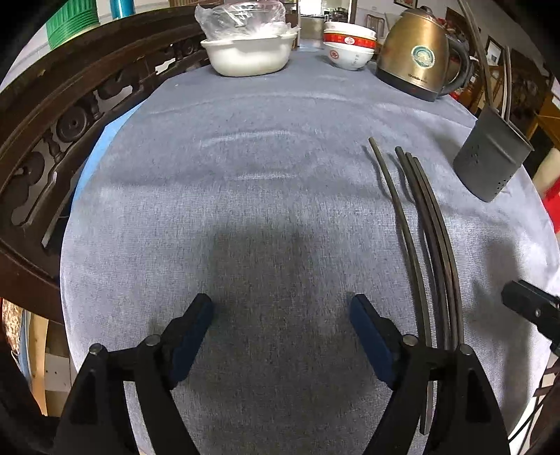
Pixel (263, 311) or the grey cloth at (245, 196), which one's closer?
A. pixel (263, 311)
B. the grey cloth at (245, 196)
A
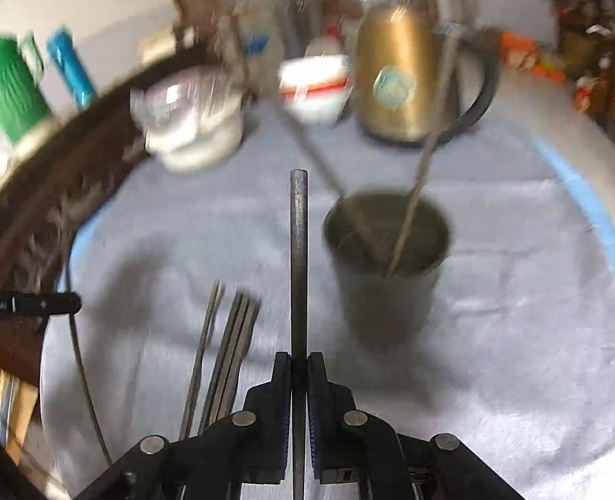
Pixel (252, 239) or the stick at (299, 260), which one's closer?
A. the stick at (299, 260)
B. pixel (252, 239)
A
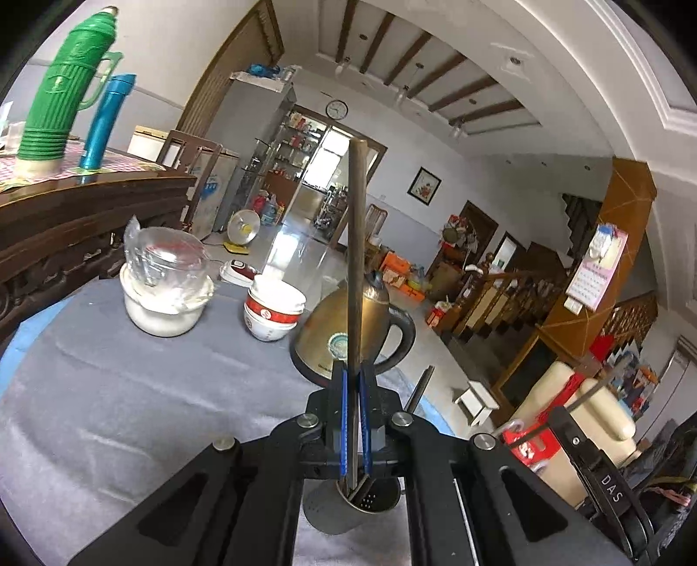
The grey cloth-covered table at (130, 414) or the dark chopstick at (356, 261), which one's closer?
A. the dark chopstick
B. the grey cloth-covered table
A
